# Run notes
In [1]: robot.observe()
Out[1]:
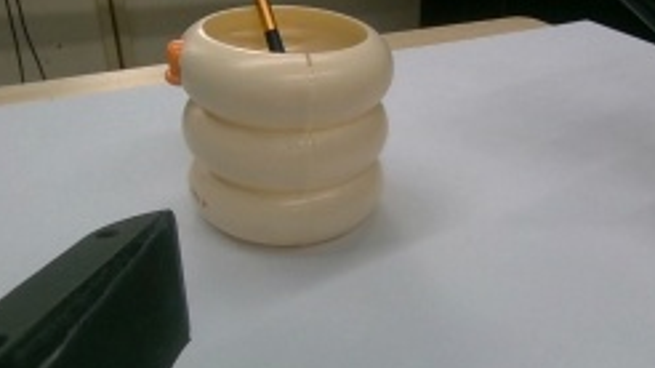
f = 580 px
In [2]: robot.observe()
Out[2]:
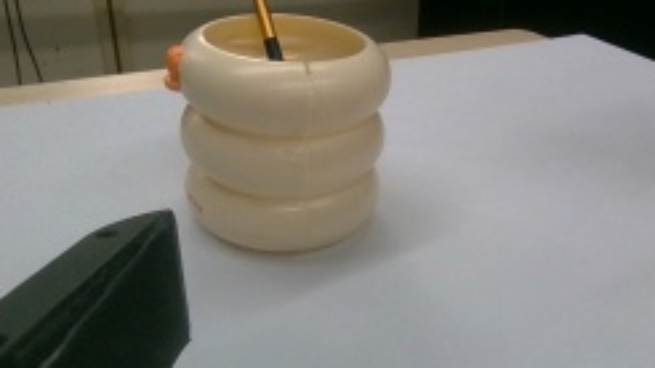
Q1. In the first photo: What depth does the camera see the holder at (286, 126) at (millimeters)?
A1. 252 millimeters.

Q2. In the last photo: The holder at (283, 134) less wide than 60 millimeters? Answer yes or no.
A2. no

